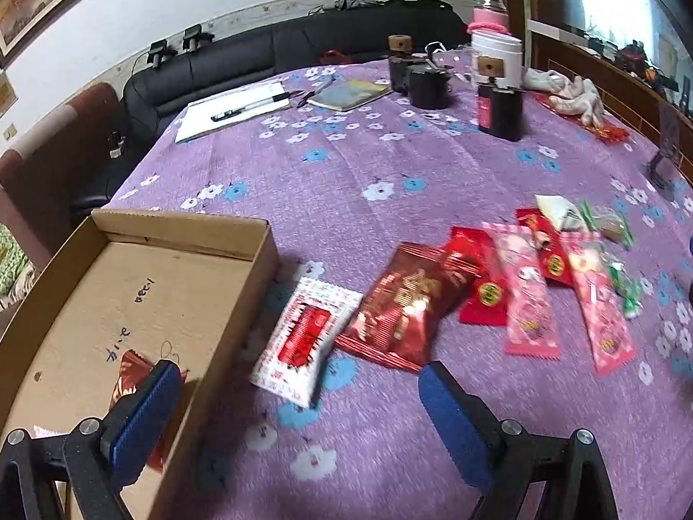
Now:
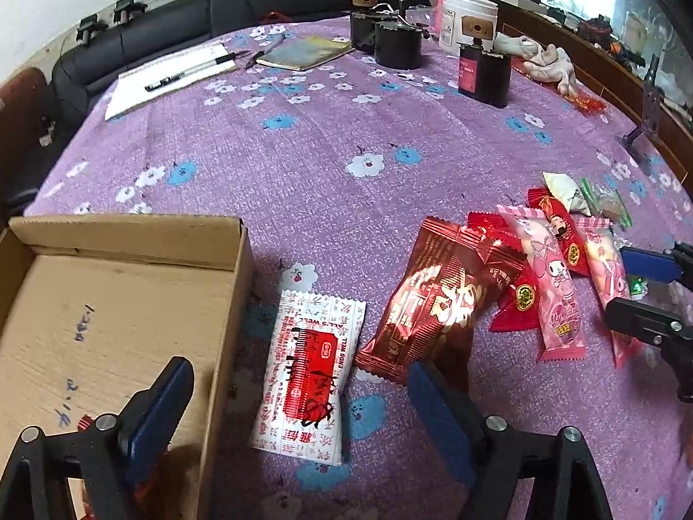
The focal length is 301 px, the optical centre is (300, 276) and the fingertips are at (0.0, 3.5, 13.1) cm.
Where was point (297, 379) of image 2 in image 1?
[293, 336]
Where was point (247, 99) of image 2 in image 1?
[294, 135]
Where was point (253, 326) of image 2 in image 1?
[271, 301]
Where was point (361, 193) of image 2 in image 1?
[370, 212]
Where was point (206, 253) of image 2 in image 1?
[240, 246]
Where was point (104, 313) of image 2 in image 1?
[160, 285]
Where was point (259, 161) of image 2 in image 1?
[295, 185]
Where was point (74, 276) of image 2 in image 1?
[140, 259]
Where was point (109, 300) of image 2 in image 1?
[166, 277]
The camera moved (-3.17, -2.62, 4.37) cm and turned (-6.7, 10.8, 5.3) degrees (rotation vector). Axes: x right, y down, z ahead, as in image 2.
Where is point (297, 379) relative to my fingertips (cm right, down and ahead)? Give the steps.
Match in image 1: (293, 336)
Lens distortion: small
Without the rotation = (293, 336) rotated by (6.7, -10.8, -5.3) degrees = (240, 304)
Shift in y = 304 − 379 = -75 px
Pixels from centre = 304 − 276 = 28 px
Depth = (focal length × move down − pixels from centre × move ahead) ÷ shift = (301 × (-2.62) − 28 × 4.37) ÷ (-75) = (-788.62 − 122.36) ÷ (-75) = -910.98 ÷ (-75) = 12.1 cm
Right of the camera ≈ -0.1 cm
Down from the camera ≈ 4.3 cm
Offset = (right, down, depth) − fingertips = (-0.1, 4.3, 12.1) − (0.0, 3.5, 13.1) = (-0.1, 0.8, -1.0) cm
Between the fingers? yes
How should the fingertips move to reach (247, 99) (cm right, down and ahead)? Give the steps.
Match in image 1: (294, 135)
Lens distortion: too large to triangulate
Depth by eye ≈ 25.8 cm
Right of the camera ≈ -5.2 cm
Down from the camera ≈ -17.5 cm
Offset = (right, down, depth) − fingertips = (-5.2, -17.5, 25.8) − (0.0, 3.5, 13.1) = (-5.2, -21.0, 12.7) cm
Between the fingers? no
